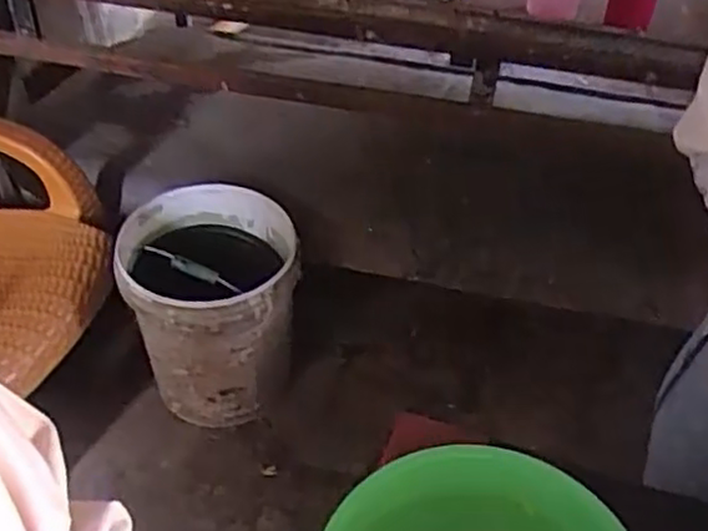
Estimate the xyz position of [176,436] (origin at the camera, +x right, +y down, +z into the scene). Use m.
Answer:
(-0.348, 0.337, 1.537)

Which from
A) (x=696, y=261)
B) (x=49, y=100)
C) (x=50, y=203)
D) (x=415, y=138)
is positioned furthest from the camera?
(x=49, y=100)

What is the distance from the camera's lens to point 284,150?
1765 millimetres

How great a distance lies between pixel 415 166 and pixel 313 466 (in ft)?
2.147

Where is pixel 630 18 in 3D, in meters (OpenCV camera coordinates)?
(0.399, -0.358, 1.109)

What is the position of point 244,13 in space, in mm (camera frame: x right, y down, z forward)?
(-160, -371, 1147)

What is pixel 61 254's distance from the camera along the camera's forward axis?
1360 millimetres

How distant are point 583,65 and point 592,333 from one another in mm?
715

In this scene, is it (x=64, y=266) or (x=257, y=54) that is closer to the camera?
(x=64, y=266)

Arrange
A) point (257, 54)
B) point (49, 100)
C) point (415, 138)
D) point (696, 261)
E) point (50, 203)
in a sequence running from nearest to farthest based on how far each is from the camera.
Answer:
1. point (696, 261)
2. point (50, 203)
3. point (415, 138)
4. point (49, 100)
5. point (257, 54)

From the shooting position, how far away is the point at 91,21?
7.357 ft

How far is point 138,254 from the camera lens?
1.289 meters

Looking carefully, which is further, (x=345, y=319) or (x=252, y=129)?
(x=252, y=129)

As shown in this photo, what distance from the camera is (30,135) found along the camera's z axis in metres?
1.398

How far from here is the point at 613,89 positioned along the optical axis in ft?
6.400

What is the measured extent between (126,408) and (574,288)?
88.9cm

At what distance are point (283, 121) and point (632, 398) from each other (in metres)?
0.963

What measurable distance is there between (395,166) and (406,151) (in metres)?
0.053

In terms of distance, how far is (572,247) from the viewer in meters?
1.426

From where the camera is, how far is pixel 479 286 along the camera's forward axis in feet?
4.641

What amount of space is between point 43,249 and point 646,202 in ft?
3.480

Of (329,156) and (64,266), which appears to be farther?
(329,156)

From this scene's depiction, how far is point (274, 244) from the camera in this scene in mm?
1448
